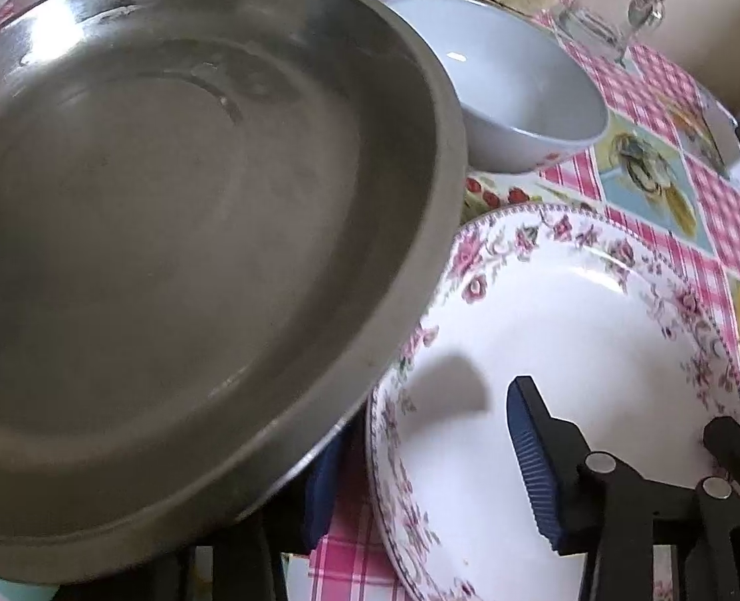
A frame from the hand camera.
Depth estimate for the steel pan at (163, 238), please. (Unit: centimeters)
Close to 10.9 cm.
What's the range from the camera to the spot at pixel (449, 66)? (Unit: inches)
I'd say 7.2 in.
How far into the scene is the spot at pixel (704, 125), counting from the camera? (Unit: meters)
Close to 0.333 m.
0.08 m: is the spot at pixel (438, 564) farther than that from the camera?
yes
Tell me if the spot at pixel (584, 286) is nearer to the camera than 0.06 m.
no
